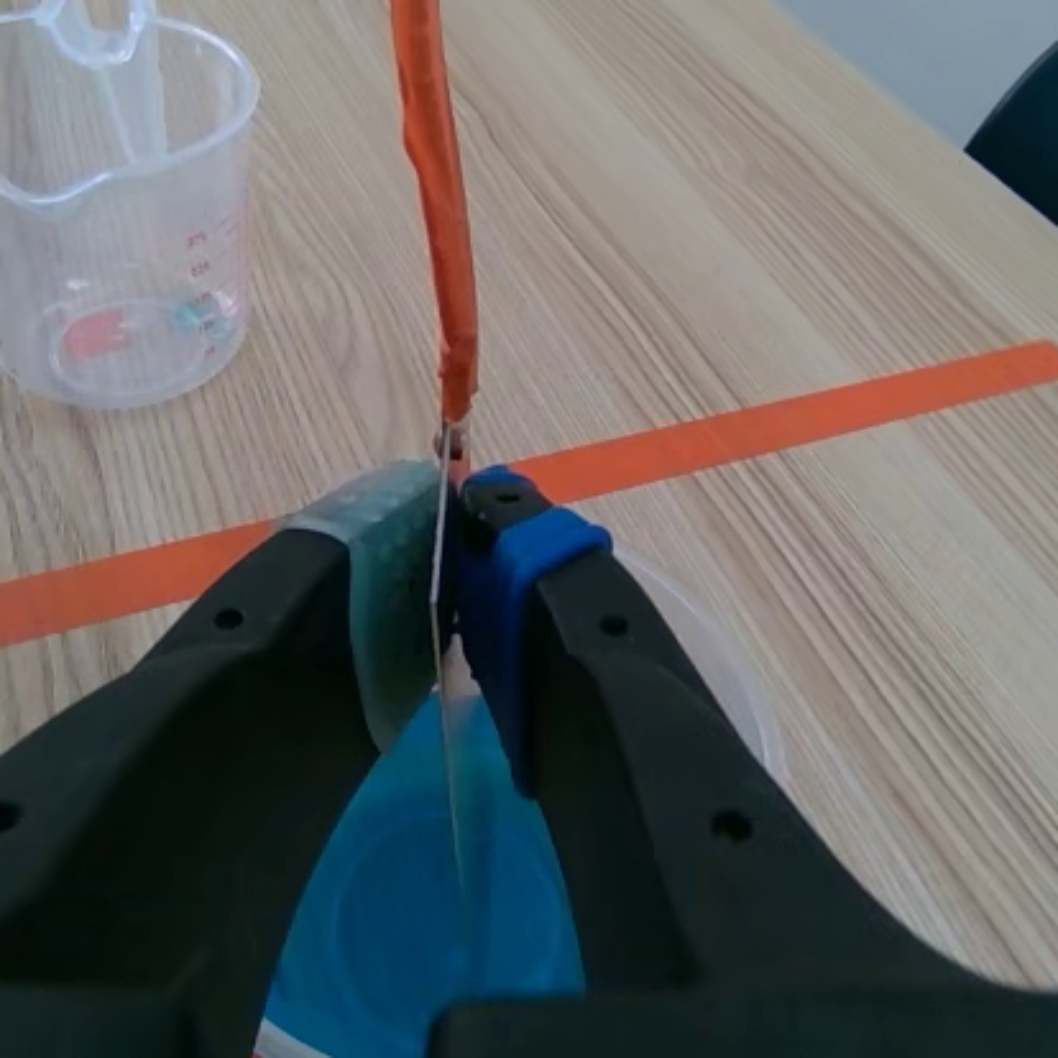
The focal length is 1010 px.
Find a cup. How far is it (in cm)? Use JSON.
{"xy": [80, 198], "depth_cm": 22.8}
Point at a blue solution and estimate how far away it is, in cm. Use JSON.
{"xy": [387, 913], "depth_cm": 20.6}
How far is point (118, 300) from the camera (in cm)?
26.2
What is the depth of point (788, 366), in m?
0.348
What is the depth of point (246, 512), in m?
0.279
